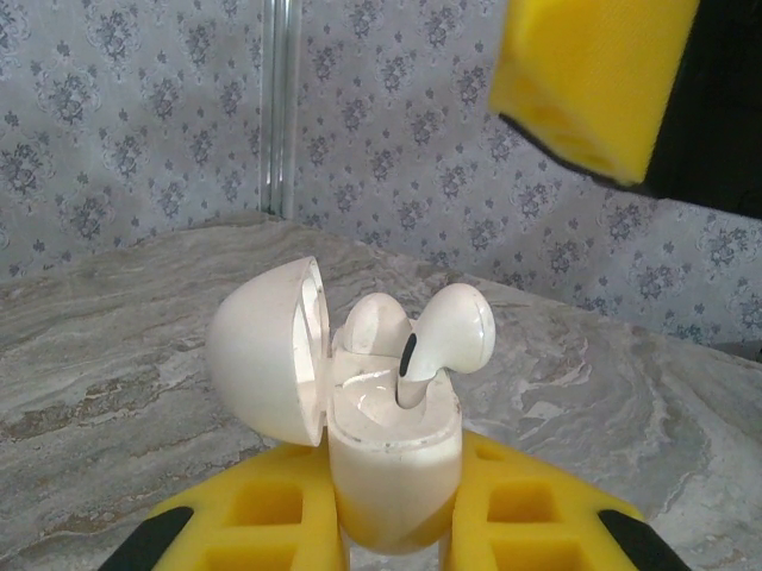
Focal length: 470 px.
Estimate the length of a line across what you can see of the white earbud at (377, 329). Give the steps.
True size ≈ 1.1 cm
Edge pixels: (375, 355), (380, 292)
Apparent size = √((380 − 375)² + (355 − 292)²) = 63 px
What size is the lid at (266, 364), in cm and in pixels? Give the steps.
True size ≈ 2.4 cm
Edge pixels: (264, 434), (270, 270)
Apparent size = √((270 − 264)² + (434 − 270)²) = 164 px
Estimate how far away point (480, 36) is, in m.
0.580
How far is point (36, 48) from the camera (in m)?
0.442
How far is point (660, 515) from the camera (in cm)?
30.0
